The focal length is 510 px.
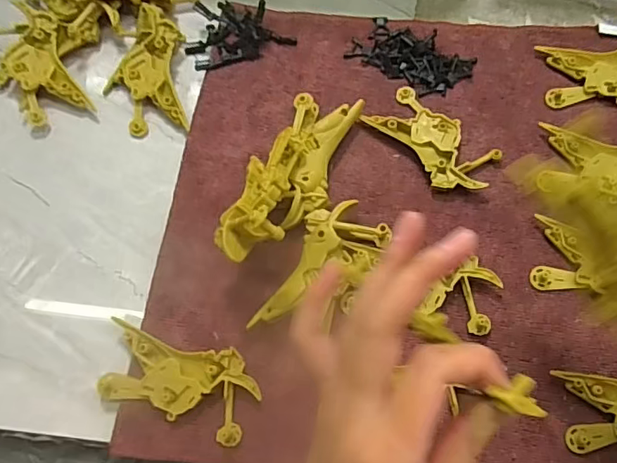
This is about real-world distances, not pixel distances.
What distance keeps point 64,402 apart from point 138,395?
2.17 inches

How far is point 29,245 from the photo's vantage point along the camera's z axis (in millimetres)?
392

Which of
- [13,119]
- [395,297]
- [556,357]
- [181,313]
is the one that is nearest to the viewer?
[395,297]

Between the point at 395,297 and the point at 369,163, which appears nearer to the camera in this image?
the point at 395,297

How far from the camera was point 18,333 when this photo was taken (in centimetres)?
36.9

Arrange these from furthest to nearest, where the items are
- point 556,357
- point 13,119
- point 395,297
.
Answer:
point 13,119
point 556,357
point 395,297

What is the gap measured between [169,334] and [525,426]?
0.233m

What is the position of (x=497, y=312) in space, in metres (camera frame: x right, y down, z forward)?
(0.125, 0.053, 0.315)

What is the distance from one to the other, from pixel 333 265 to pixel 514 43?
27.1 centimetres

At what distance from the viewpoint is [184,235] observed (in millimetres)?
369

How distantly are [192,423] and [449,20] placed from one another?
35.5 cm

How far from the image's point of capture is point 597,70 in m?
0.356

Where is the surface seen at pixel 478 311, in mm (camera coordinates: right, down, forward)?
(112, 52, 314)

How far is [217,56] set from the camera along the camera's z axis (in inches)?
16.44

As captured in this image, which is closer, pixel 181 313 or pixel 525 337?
pixel 525 337

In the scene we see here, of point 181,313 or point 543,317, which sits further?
point 181,313

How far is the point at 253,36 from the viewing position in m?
0.411

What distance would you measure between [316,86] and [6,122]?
0.772 ft

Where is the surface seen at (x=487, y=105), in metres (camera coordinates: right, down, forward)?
(0.134, -0.093, 0.369)

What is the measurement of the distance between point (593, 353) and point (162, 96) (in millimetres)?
354

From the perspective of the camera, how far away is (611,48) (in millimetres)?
365

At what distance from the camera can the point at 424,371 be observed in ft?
0.560

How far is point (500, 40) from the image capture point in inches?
15.16
